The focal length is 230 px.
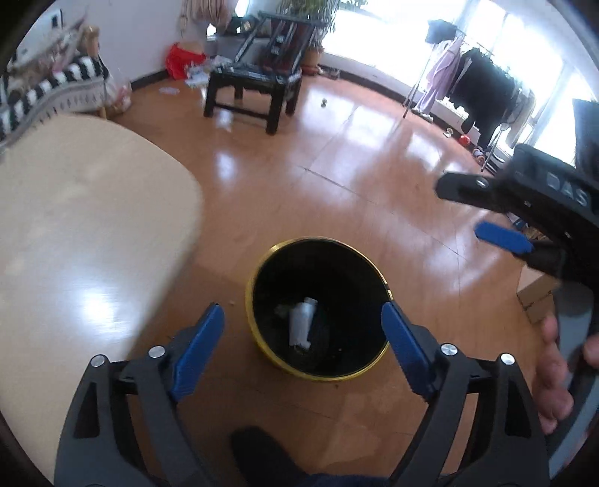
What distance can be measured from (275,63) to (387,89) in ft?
6.261

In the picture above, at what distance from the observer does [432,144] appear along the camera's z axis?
170.5 centimetres

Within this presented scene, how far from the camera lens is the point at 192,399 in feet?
1.284

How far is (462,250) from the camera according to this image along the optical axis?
93.3 centimetres

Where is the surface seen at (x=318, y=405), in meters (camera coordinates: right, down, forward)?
(0.043, 0.387, 0.452)

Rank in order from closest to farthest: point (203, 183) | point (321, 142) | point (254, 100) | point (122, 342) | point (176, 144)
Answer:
1. point (122, 342)
2. point (203, 183)
3. point (176, 144)
4. point (321, 142)
5. point (254, 100)

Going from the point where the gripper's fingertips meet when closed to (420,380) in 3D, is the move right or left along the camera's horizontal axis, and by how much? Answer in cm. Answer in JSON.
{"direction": "right", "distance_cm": 4.3}

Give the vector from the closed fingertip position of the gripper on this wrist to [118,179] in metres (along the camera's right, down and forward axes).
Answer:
(-0.158, -0.090, 0.018)

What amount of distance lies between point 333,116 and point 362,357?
1.468 meters

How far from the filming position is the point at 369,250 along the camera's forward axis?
764 millimetres

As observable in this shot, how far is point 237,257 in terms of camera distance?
62.7cm

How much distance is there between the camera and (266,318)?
49.3cm

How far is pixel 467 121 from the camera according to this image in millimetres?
1731

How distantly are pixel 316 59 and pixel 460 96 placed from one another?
1524 mm

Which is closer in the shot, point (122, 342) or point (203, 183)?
point (122, 342)

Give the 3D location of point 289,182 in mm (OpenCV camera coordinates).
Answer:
(-42, -231, 858)

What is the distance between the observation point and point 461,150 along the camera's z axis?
6.657 feet

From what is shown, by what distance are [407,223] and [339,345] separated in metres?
0.663

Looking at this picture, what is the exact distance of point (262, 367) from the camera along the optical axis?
478 millimetres

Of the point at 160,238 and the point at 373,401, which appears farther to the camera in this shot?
the point at 373,401

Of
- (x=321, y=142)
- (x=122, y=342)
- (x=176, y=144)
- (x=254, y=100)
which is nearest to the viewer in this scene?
(x=122, y=342)

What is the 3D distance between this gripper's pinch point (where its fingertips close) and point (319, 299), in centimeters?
40.6

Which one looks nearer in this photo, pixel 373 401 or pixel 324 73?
pixel 373 401

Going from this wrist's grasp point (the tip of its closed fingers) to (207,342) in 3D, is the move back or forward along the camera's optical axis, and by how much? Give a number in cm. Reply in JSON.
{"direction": "back", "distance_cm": 4.3}

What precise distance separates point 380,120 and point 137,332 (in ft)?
6.561

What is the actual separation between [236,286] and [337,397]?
0.387m

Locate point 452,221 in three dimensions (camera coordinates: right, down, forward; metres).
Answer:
(0.818, -0.117, 1.045)
